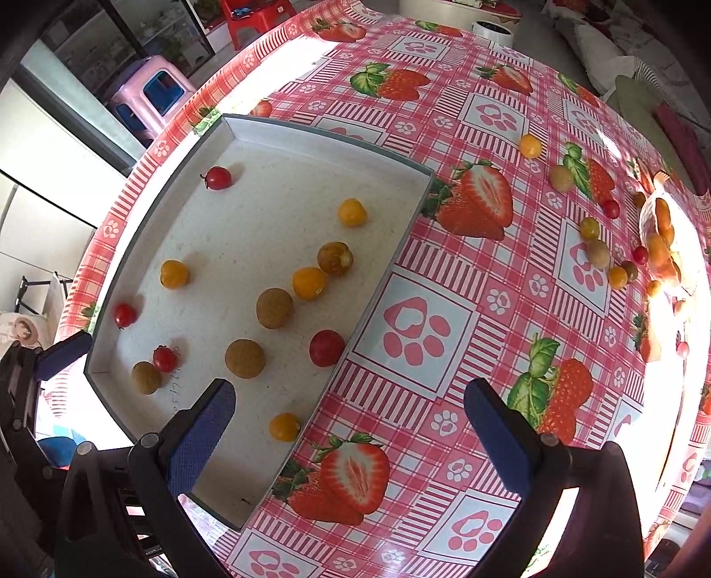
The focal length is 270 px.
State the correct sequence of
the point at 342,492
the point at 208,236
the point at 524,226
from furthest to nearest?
1. the point at 208,236
2. the point at 524,226
3. the point at 342,492

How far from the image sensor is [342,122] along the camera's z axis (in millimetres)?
220

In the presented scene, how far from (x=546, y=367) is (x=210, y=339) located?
0.25 m

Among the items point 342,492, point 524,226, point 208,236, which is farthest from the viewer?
point 208,236

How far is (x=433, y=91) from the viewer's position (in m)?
0.22

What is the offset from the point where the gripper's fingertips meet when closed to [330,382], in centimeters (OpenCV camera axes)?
(-1.1, 0.6, 1.5)

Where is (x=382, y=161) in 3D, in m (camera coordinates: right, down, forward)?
(0.025, -0.104, 0.179)

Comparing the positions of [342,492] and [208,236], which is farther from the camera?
[208,236]

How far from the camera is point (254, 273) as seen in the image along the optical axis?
0.635ft

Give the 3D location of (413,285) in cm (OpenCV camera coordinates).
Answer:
(4.4, -1.2, 18.3)

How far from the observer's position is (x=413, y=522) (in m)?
0.15

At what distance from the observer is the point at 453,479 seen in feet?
0.51

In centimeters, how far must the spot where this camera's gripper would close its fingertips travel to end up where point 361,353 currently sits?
5.0

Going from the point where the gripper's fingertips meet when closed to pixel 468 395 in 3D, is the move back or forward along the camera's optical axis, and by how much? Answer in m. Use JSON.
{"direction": "back", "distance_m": 0.031}

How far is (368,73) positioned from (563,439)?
414 millimetres

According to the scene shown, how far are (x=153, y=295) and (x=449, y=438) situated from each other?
0.872 feet

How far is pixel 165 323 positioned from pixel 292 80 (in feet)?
1.00

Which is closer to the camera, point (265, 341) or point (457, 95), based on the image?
point (265, 341)

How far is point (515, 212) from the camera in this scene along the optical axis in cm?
18.6

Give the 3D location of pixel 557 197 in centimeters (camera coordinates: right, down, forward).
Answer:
(19.3, -9.9, 18.5)

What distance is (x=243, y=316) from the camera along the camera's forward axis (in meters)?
0.19

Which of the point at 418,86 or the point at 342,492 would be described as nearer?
the point at 342,492

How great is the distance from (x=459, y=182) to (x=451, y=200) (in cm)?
2.0

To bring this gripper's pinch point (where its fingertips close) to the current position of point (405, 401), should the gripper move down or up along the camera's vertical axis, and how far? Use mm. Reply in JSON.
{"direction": "down", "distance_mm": 28}

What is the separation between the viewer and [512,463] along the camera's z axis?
0.06 m

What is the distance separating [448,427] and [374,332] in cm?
8.4

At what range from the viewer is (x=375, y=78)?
23.2 cm
